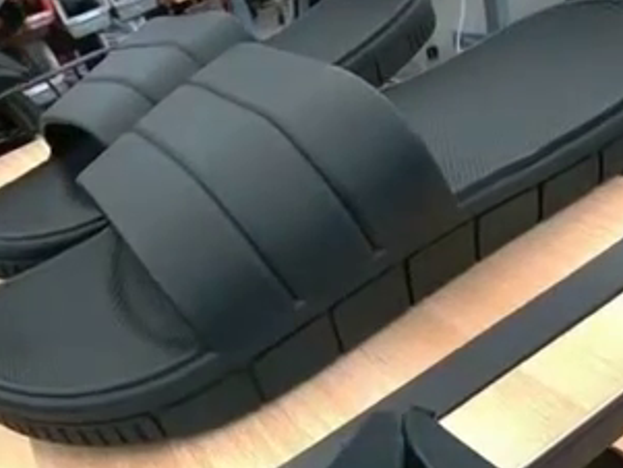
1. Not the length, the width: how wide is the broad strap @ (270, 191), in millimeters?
Approx. 73 mm.
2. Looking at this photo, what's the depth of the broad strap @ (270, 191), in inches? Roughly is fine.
Approx. 6 in.
